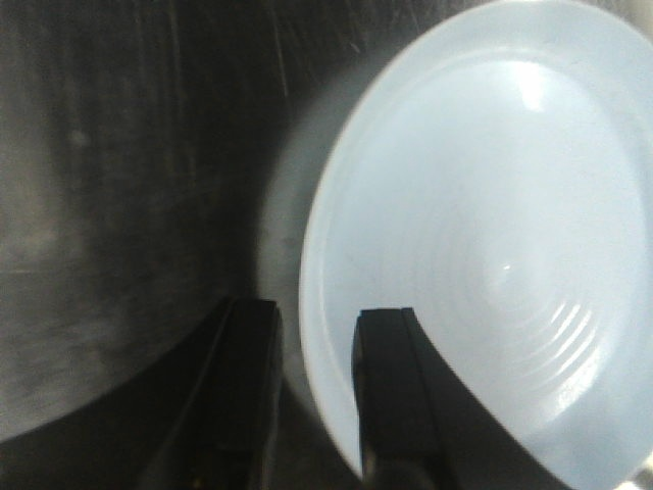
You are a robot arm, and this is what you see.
Q1. From where the camera sits, does pixel (126, 38) lie nearer than pixel (460, 423)? (Y/N)
A1. N

Q2. Estimate the depth separation of pixel (517, 189) relative to pixel (331, 189). (Unit: centimetres) A rough figure will do.
A2. 4 cm

Q3. Which is closer: pixel (180, 33), pixel (380, 33)?
A3. pixel (180, 33)

Q4. Camera distance of pixel (149, 359)? (Unit: centimetres) A rough figure will do.
A4. 15 cm

